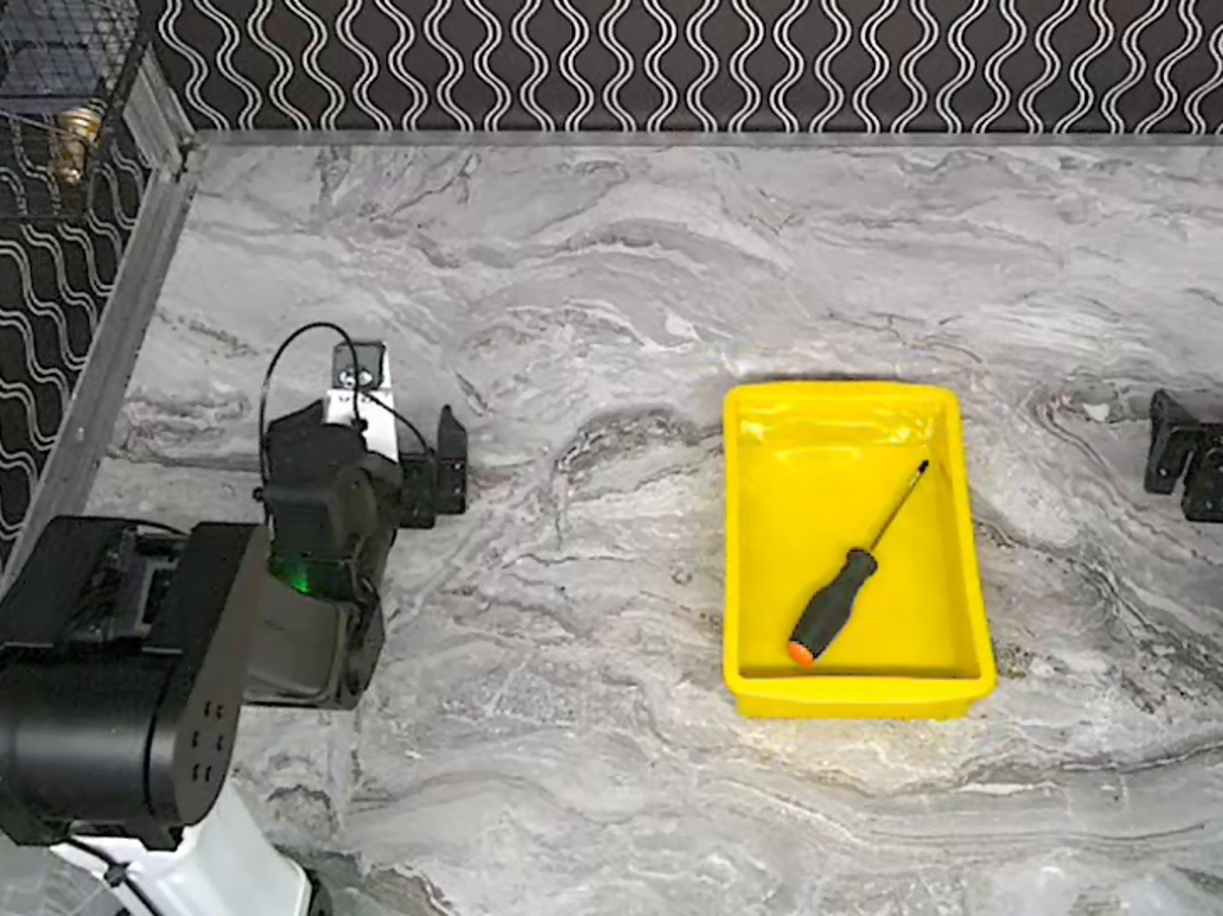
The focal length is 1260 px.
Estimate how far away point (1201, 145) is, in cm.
123.0
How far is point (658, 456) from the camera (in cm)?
101.2
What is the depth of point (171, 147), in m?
1.243
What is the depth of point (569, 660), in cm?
90.9
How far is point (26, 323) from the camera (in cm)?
102.6
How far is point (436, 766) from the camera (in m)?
0.860
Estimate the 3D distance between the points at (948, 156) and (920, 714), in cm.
55.1
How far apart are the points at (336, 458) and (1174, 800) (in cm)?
59.7
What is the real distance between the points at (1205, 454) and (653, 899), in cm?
46.2
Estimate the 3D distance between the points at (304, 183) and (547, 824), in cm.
64.2
